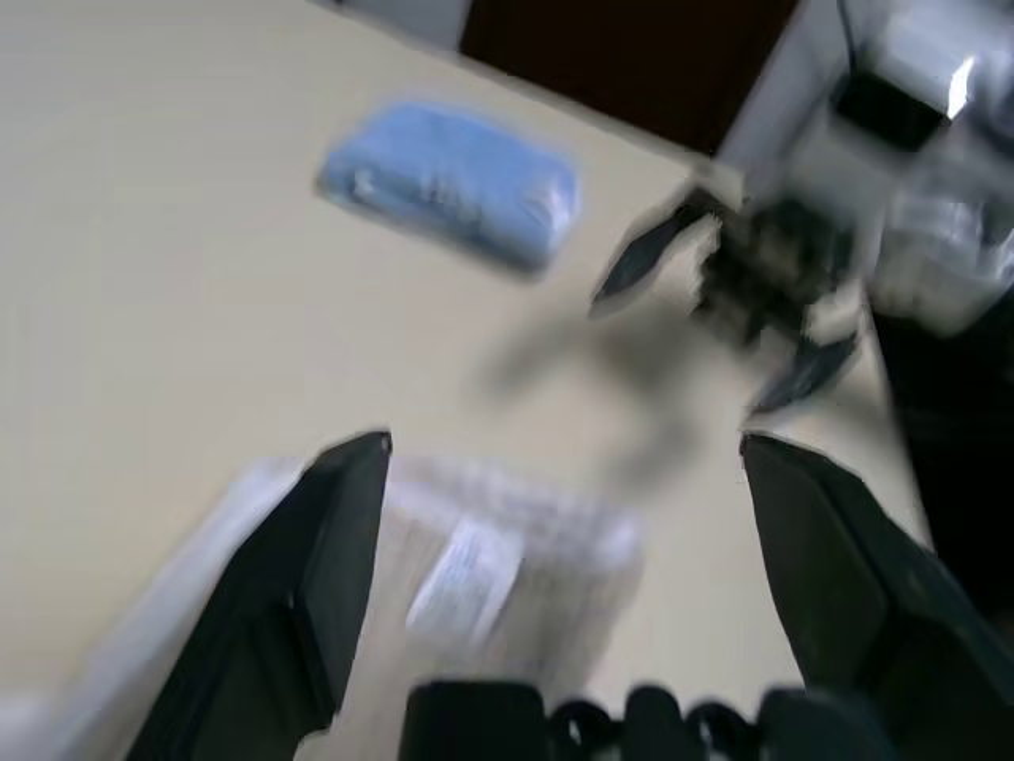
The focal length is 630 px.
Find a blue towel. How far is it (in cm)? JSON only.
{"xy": [434, 167], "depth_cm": 40.5}
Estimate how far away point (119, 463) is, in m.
0.243
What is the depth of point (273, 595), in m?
0.077
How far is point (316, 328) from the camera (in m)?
0.328
